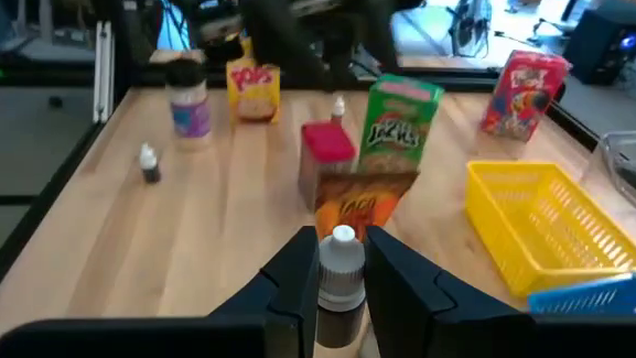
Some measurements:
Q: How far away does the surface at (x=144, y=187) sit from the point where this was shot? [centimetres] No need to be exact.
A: 41 cm.
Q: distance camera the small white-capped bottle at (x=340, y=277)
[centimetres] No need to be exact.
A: 9 cm.
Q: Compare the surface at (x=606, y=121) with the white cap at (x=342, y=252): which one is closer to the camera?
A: The white cap at (x=342, y=252).
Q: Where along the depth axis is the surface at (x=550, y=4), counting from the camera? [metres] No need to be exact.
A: 3.99 m.
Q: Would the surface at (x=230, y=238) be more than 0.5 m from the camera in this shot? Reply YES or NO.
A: NO.
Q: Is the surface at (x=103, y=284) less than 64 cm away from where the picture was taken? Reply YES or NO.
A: YES.
